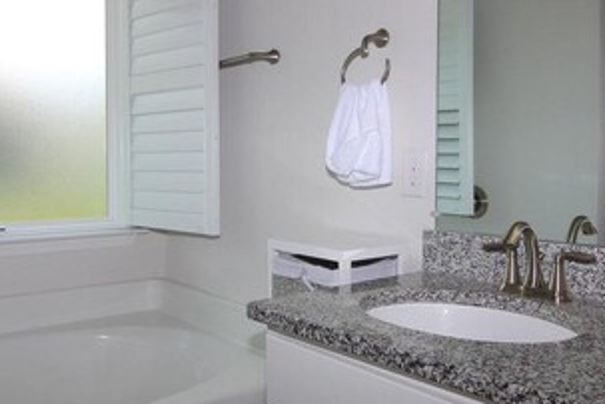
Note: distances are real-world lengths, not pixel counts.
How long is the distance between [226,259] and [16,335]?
807 mm

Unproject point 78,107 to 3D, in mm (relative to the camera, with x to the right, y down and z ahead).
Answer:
(-922, -391, 2624)

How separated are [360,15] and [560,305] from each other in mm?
1011

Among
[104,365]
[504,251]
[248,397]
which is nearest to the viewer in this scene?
[504,251]

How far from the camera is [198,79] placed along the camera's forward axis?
2252 millimetres

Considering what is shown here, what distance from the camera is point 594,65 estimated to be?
56.9 inches

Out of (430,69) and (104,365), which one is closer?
(430,69)

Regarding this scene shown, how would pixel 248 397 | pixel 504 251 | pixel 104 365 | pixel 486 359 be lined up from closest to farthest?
pixel 486 359 → pixel 504 251 → pixel 248 397 → pixel 104 365

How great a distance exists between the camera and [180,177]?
2.38 m

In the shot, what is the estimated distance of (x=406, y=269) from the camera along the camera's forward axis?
179 cm

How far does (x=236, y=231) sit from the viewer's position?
2426 mm

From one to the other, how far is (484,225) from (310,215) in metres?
0.63

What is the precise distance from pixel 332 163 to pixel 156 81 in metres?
0.92

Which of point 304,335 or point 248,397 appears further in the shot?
point 248,397

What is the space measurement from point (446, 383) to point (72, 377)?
5.83 feet

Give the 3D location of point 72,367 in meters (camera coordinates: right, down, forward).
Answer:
(-0.85, 0.61, 2.36)

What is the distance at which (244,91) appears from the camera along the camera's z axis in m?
2.35

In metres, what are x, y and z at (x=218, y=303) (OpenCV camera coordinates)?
(-0.33, 0.39, 2.49)

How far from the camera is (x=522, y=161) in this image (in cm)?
160

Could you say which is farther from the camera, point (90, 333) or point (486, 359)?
point (90, 333)

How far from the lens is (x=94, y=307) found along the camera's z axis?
2583 millimetres

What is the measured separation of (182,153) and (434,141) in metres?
1.01

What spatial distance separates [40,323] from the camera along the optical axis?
95.7 inches
